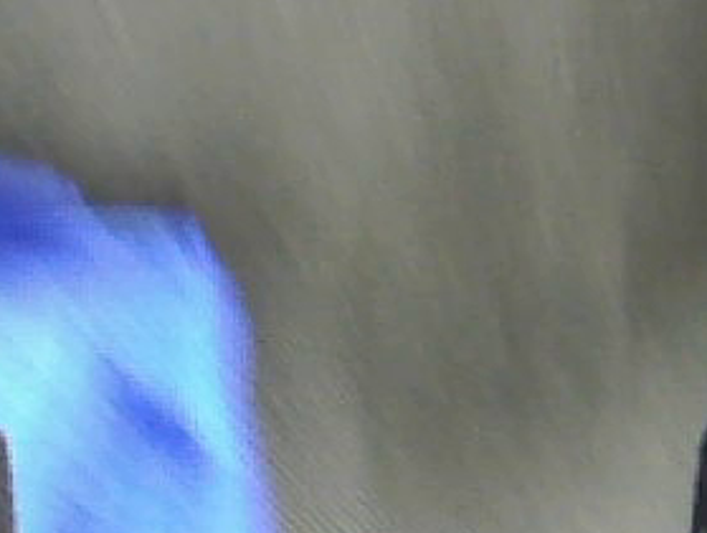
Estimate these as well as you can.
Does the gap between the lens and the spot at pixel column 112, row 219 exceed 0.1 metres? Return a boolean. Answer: true
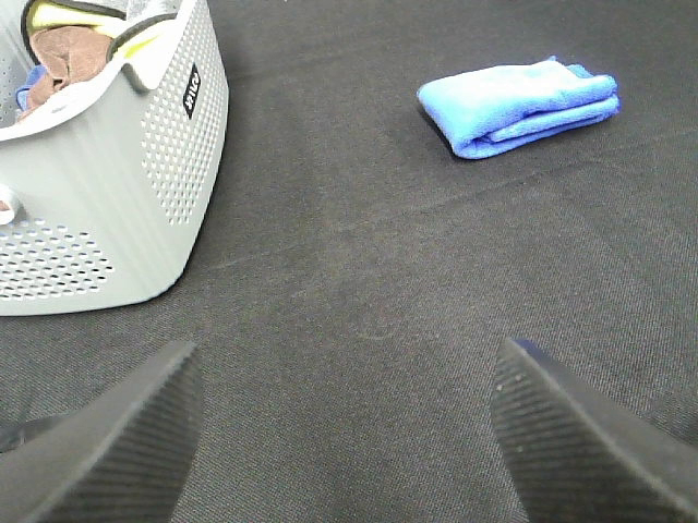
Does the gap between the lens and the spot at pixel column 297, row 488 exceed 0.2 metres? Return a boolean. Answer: true
